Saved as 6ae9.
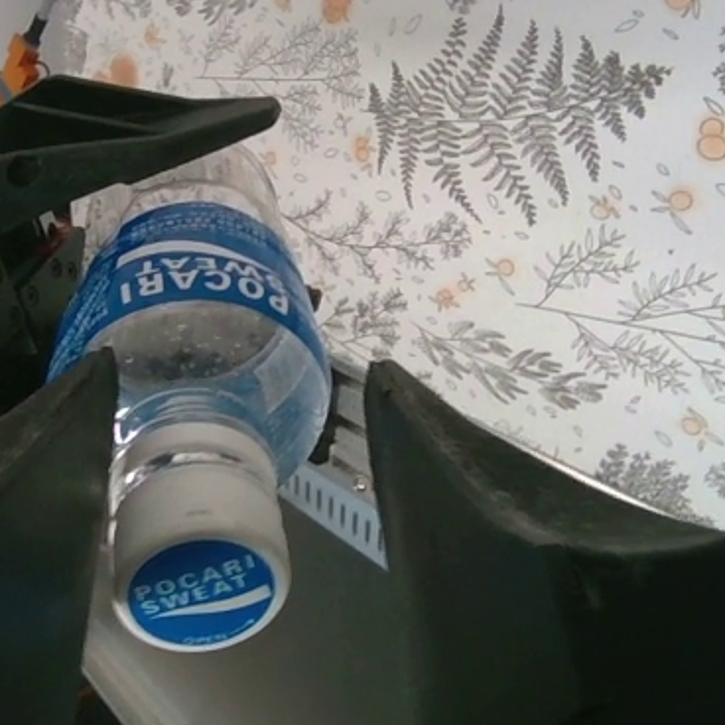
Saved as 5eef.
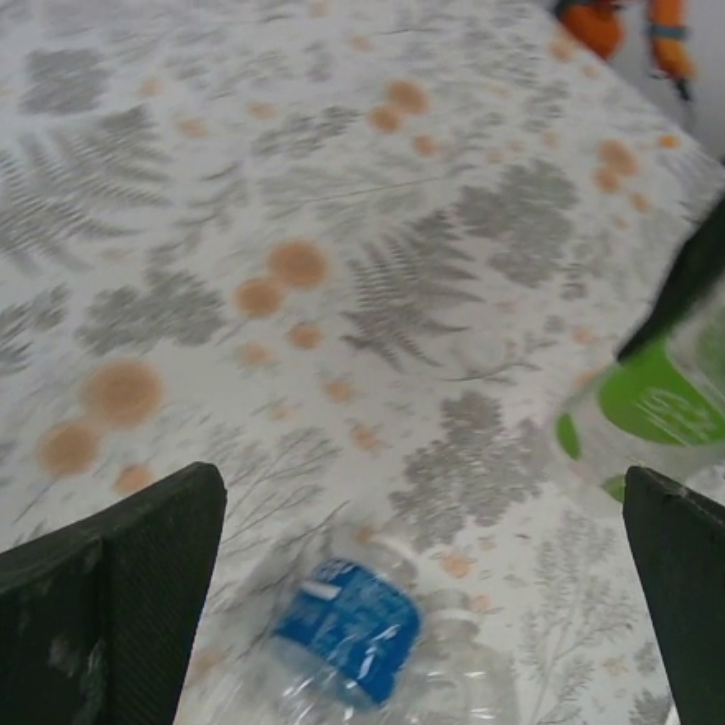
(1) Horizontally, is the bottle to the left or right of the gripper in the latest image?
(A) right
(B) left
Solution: (A)
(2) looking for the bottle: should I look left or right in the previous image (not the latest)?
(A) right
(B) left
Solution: (B)
